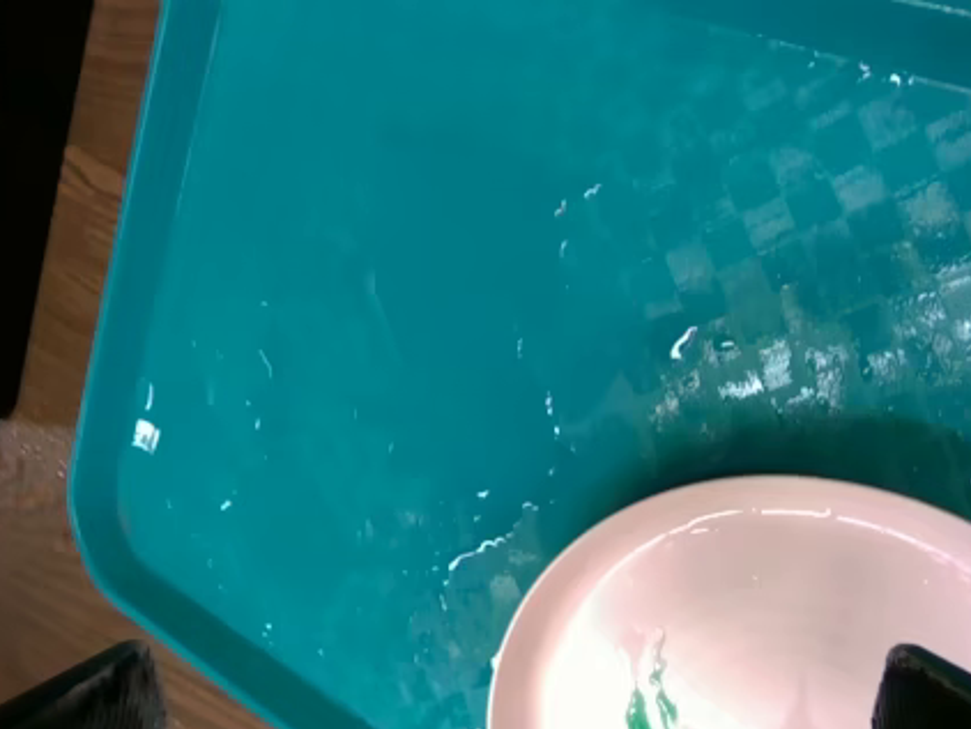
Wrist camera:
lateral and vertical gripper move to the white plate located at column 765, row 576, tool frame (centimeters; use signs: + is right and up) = 7.4, -6.6
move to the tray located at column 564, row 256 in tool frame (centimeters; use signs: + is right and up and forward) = 1.5, 1.6, 17.0
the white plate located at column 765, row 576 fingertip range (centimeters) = 14.9
